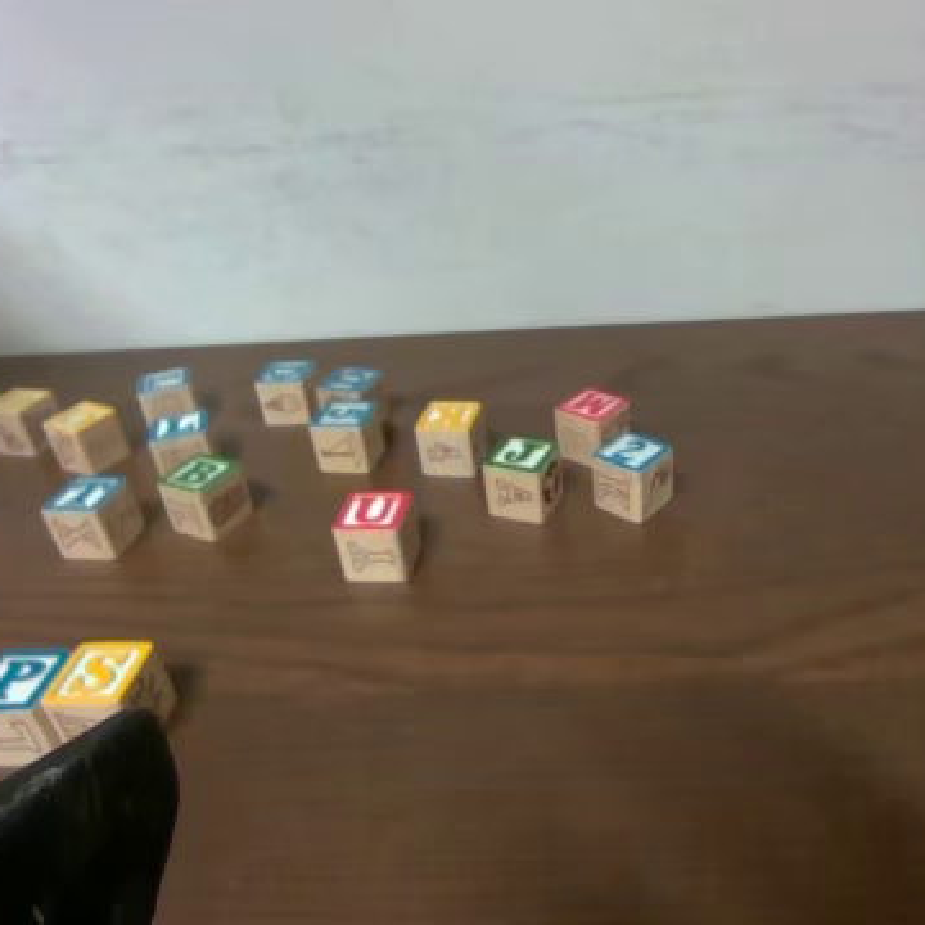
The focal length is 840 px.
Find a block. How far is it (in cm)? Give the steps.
Position in the image: (96, 515)
Endpoints: (93, 476), (93, 558)
Size in pixels = 558 − 476 = 82 px
True size ≈ 4.1 cm
Depth = focal length × true size ÷ size in pixels = 840 × 4.1 ÷ 82 = 42.0 cm
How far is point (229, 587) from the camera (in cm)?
38.7
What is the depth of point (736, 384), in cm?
52.7
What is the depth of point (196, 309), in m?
0.626
